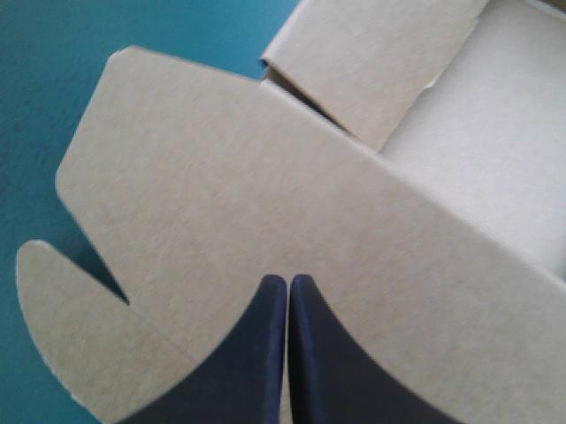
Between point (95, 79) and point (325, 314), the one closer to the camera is point (325, 314).
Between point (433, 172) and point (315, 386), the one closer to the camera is point (315, 386).
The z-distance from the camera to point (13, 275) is 0.36 m.
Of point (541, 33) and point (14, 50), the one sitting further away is point (14, 50).
